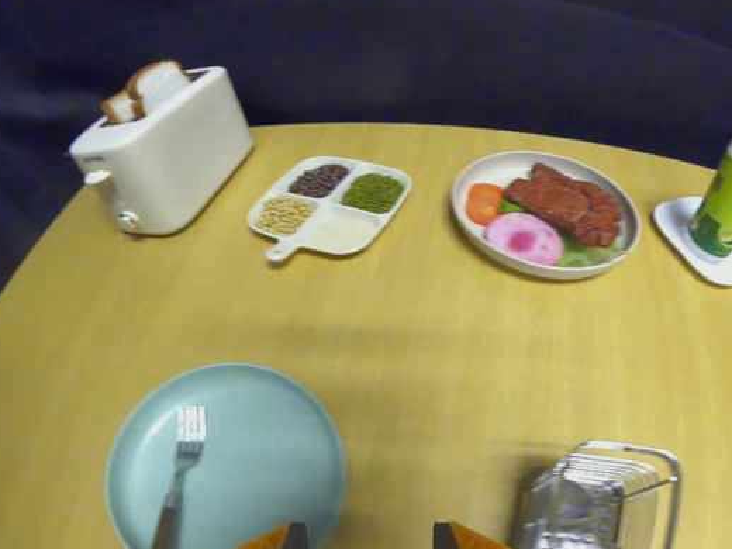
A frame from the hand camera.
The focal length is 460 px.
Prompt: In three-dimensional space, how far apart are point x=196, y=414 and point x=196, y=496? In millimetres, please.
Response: Looks like 81 mm.

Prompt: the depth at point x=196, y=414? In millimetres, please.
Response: About 355 mm.

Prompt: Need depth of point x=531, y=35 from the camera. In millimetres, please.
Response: I'd say 524 mm.

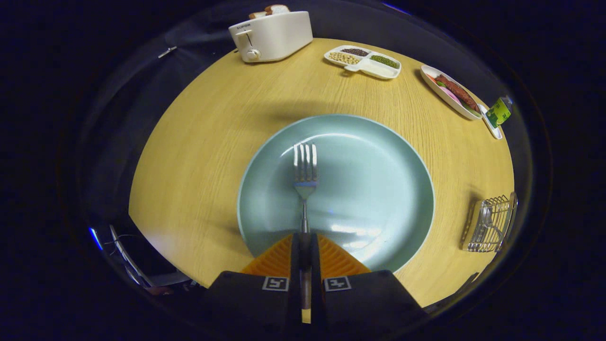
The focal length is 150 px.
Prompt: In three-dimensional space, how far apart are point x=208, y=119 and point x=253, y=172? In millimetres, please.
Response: Looks like 181 mm.

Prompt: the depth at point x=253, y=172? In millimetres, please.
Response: About 151 mm.

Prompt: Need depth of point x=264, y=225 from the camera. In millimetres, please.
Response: I'd say 148 mm.

